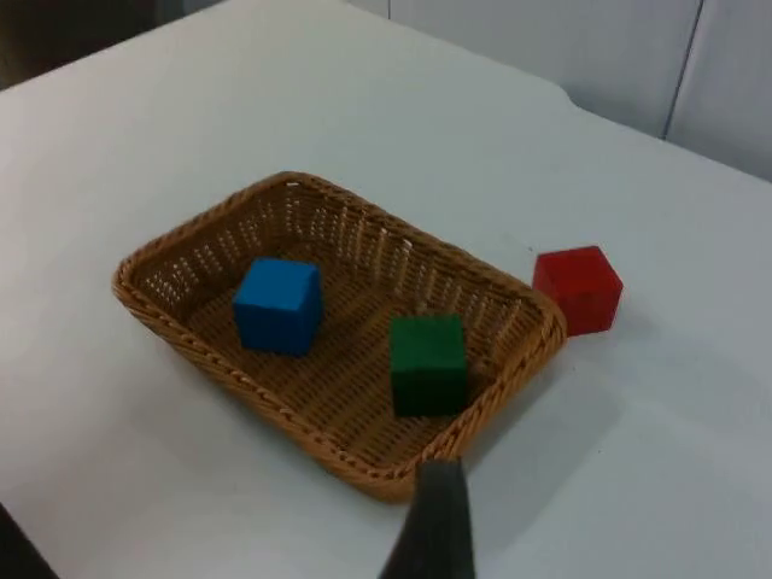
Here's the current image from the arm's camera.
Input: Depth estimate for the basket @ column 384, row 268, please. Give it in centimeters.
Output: Around 59.2 cm.
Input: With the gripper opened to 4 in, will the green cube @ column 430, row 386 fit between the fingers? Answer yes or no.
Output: Yes.
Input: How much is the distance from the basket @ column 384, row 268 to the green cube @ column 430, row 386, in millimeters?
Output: Around 142 mm.
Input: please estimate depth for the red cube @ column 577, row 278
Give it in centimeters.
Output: Around 54.8 cm.
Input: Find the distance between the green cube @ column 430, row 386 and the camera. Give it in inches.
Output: Around 19.0 in.
